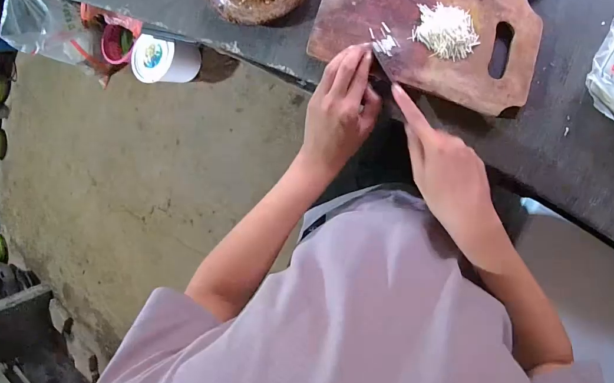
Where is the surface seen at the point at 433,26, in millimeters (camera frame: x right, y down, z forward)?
(158, -209, 404)

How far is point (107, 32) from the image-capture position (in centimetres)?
139.6

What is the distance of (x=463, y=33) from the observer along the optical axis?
39.2cm

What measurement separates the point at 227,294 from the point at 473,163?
326 mm

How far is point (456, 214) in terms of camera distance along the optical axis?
359mm

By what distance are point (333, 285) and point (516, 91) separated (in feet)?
1.062

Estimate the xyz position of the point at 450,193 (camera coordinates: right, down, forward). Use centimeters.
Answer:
(15.1, 0.3, 36.1)

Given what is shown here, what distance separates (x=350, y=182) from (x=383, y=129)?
105 mm

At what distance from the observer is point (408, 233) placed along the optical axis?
1.293ft

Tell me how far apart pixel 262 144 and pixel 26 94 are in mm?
2055

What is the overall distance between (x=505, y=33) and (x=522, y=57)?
0.039 meters

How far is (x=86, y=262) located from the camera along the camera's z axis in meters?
2.008

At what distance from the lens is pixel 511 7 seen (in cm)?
37.0

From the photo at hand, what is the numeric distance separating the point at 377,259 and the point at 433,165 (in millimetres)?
117

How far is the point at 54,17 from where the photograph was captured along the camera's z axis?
3.892 ft

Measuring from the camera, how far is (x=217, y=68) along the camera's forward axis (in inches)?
60.96

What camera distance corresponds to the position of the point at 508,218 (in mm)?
542

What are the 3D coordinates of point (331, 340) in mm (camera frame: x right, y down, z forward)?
(17, 110, 252)
